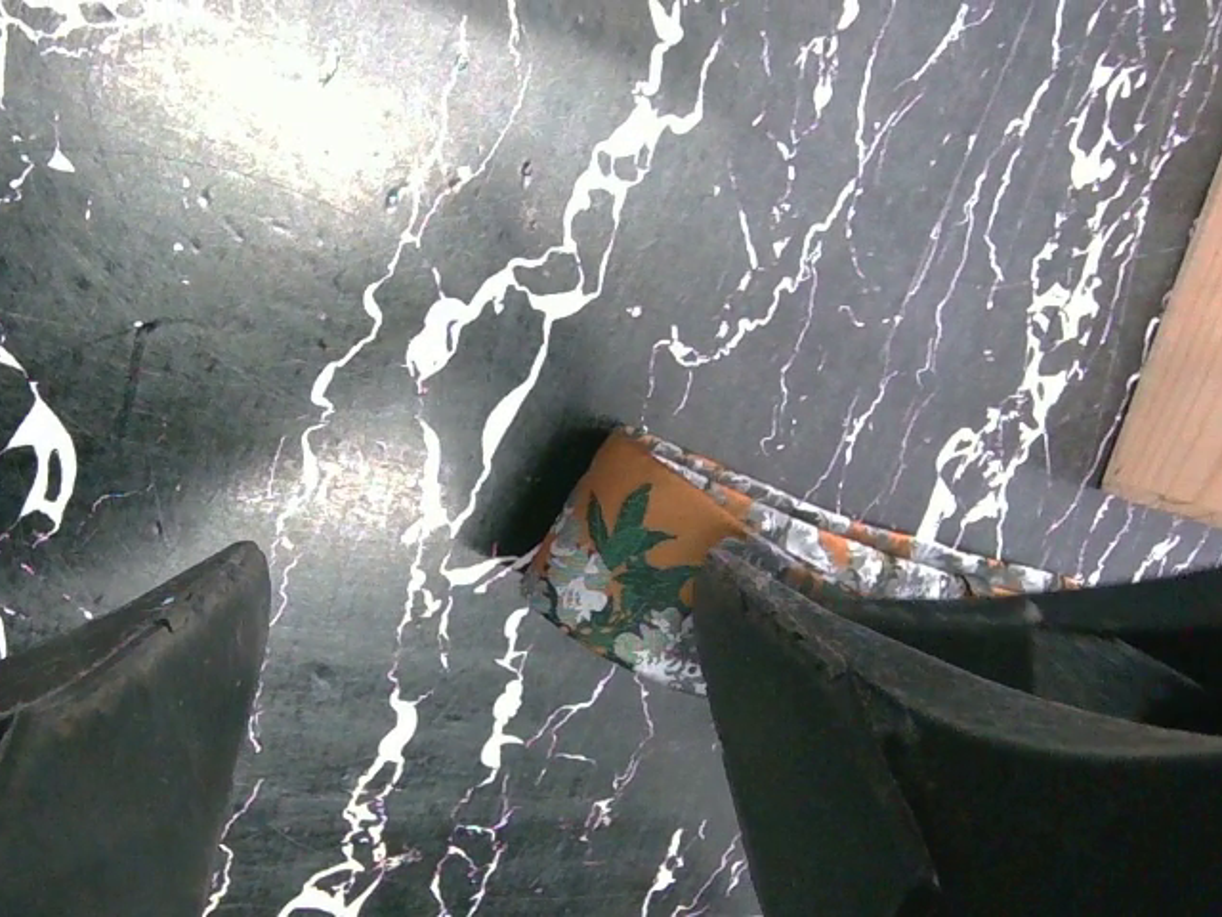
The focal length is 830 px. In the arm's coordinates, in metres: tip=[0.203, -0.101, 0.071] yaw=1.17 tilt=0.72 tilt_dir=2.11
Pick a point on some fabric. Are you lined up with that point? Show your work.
Fabric: pixel (659, 501)
Where the gripper would land if lowered vertically: (367, 471)
Gap right in the picture ≈ 0.056 m
Gap up in the picture ≈ -0.004 m
Picture right, in the arm's axes = (cos(yaw), sin(yaw)) = (cos(1.17), sin(1.17)) = (0.390, 0.921)
Picture up, in the arm's axes = (-sin(yaw), cos(yaw)) = (-0.921, 0.390)
Move = gap right × picture right + gap up × picture up = 0.056 × (0.390, 0.921) + (-0.004) × (-0.921, 0.390) = (0.026, 0.050) m
Target = tip + move = (0.203, -0.101) + (0.026, 0.050) = (0.229, -0.051) m
Distance to move = √(0.026² + 0.050²) = 0.056 m
Lined up (within 0.02 m)? 0.056 ≥ 0.02, so no
